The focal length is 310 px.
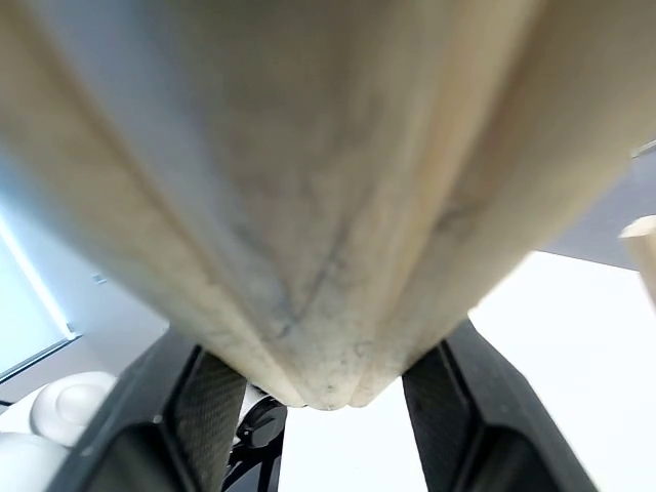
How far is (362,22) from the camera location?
0.099ft

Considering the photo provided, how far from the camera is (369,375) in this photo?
3.03 inches

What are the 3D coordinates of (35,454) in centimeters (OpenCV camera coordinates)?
(-20.3, 13.3, 21.1)

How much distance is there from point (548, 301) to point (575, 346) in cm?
14.2

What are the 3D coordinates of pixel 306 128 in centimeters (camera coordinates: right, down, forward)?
(-0.2, -1.6, 3.6)

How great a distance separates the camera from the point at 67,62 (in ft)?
0.107

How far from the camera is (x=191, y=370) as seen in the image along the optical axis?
0.201 feet

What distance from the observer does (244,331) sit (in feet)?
0.204

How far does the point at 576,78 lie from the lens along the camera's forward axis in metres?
0.034

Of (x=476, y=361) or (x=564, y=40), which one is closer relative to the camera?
(x=564, y=40)

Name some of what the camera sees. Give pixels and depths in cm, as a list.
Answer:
- leg [309,186]: 4.1 cm

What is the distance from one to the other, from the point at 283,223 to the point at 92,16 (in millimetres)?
29

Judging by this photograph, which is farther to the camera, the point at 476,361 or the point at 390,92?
the point at 476,361

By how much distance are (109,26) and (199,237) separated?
0.083ft

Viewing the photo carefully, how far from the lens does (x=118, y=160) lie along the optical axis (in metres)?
0.038

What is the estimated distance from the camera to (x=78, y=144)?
0.120 feet

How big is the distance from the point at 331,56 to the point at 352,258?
2.7cm
